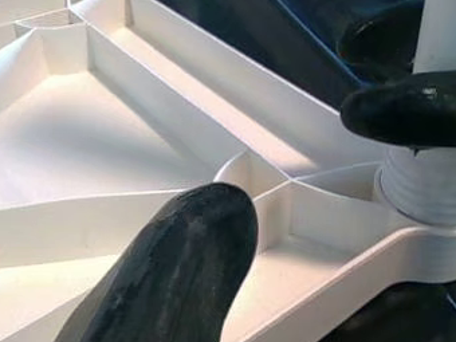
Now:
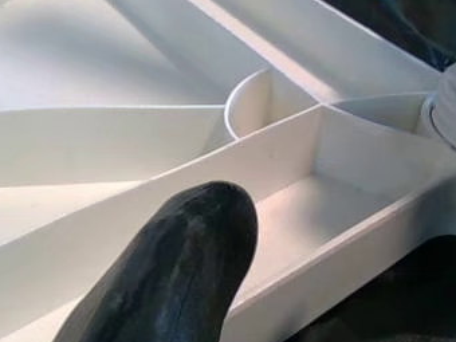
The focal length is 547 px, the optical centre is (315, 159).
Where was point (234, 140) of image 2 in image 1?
hidden
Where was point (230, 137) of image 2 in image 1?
hidden
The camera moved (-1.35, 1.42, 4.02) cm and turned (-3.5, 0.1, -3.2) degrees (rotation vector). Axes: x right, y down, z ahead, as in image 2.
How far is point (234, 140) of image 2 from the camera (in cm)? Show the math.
In image 1: hidden, so can't triangulate
Estimated depth: about 18.0 cm
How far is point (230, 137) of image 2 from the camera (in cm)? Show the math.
In image 1: hidden, so can't triangulate
Estimated depth: about 18.3 cm
